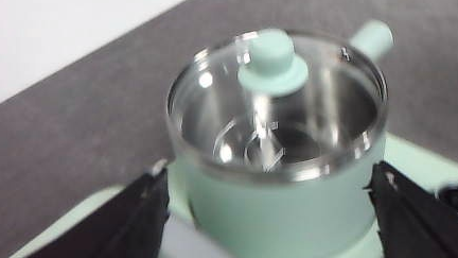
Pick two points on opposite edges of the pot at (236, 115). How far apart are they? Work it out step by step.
Real span ~ 13.7 cm
Opposite edges: (176, 155), (383, 137)
Span in pixels = sqrt((383 - 176)**2 + (155 - 137)**2) = 208 px
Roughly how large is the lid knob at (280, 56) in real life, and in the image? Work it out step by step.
Real span ~ 4.2 cm
Opposite edges: (264, 93), (289, 36)
Span in pixels = sqrt((289 - 264)**2 + (93 - 36)**2) = 62 px
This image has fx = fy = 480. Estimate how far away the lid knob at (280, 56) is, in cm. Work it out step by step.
Distance = focal length * real span / span in pixels = 480 * 4.2 / 62 = 32.5 cm
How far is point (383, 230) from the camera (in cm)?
11.0
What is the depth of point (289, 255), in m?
0.322
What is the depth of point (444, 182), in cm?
35.6
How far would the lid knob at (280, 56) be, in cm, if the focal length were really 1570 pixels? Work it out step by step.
Distance = focal length * real span / span in pixels = 1570 * 4.2 / 62 = 106.4 cm
